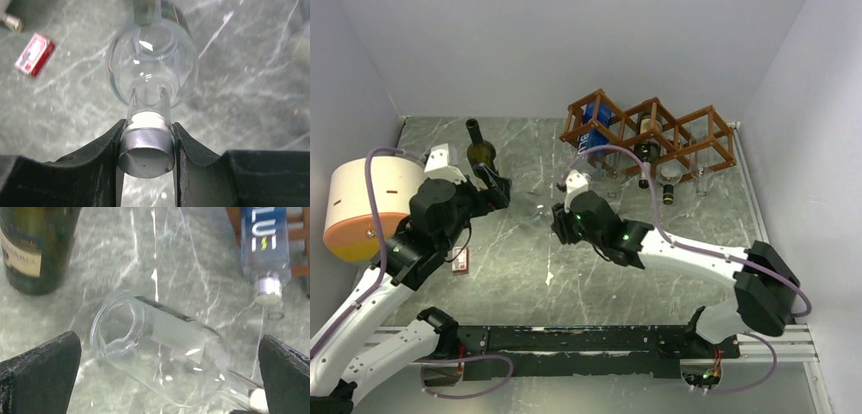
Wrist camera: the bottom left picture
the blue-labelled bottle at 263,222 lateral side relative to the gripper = right
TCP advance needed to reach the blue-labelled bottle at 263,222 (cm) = 25.7
